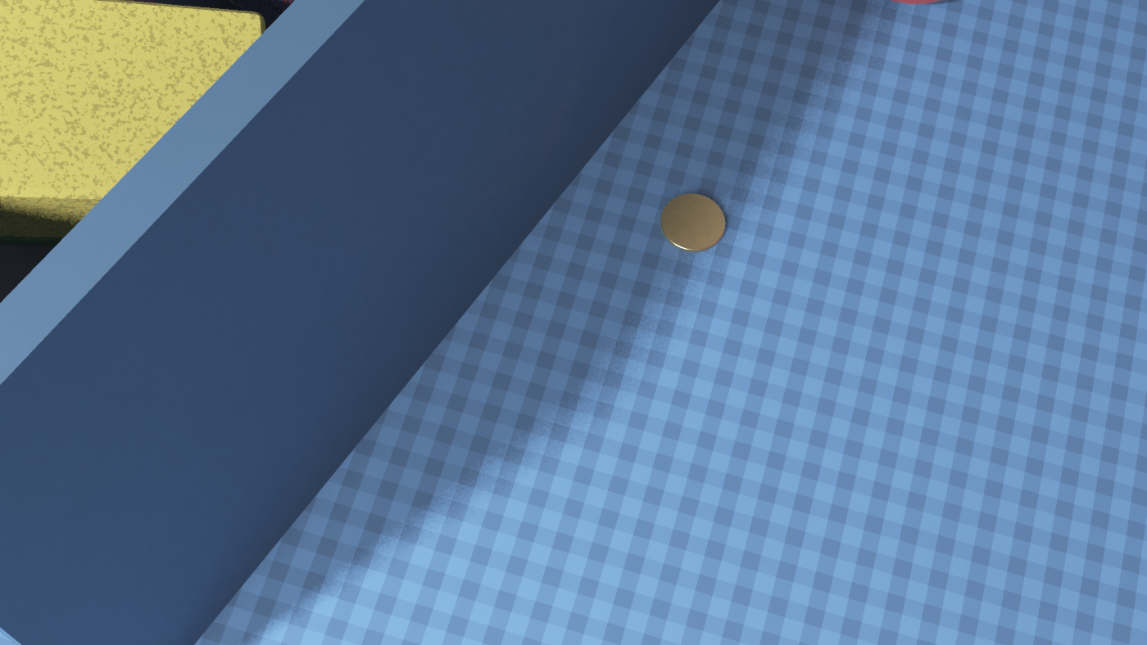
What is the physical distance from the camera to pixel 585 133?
1.861 ft

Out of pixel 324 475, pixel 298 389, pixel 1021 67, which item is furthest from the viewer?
pixel 1021 67

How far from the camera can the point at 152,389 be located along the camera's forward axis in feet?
1.216

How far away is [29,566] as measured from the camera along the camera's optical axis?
1.202ft

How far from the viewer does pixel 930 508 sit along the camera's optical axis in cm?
53.8

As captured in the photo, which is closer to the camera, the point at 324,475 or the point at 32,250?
the point at 324,475

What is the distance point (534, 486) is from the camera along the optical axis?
0.535 meters

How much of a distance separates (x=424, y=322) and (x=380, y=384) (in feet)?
0.086

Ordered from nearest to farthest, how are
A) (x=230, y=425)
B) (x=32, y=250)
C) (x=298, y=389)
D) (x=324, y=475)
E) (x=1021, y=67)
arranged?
(x=230, y=425)
(x=298, y=389)
(x=324, y=475)
(x=32, y=250)
(x=1021, y=67)

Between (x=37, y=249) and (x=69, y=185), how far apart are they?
5.81 inches

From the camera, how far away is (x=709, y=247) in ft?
1.894

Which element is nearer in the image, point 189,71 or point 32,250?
point 189,71

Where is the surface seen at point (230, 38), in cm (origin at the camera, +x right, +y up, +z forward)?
(-10.4, 8.7, 46.3)

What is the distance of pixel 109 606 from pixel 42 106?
5.60 inches

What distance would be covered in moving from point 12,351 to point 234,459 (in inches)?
5.42

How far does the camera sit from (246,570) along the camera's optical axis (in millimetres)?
510

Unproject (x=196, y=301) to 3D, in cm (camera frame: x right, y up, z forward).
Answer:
(-9.0, 0.5, 36.4)

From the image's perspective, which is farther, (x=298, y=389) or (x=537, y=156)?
(x=537, y=156)

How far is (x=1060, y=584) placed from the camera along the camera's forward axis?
1.732 feet

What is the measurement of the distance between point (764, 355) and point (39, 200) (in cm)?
26.2

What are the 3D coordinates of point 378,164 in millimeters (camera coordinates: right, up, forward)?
(-53, 43, 414)

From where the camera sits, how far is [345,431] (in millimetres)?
519

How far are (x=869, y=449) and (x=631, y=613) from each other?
10.6cm
